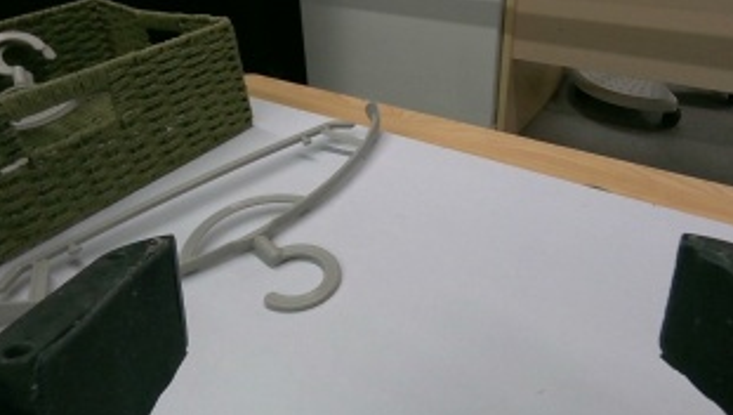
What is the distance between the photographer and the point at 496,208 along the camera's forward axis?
1.394ft

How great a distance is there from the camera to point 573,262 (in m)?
0.365

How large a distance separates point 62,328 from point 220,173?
43.9 centimetres

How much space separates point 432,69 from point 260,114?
110.2cm

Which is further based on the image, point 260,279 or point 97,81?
point 97,81

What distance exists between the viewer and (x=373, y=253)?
393 mm

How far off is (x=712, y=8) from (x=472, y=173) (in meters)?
1.079

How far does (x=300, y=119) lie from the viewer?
59.6 cm

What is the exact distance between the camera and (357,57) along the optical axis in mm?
1735

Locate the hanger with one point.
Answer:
(279,206)

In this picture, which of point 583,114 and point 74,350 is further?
point 583,114

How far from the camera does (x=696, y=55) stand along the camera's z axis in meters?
1.238

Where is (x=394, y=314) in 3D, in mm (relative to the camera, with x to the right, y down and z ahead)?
(19, 71, 339)

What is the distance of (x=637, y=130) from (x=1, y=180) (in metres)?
1.767

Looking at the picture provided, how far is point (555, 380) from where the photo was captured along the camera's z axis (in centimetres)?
28.8

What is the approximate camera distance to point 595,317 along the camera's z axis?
324mm

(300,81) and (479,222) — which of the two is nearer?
(479,222)

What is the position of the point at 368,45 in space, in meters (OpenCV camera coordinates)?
(0.008, -0.528, 1.692)
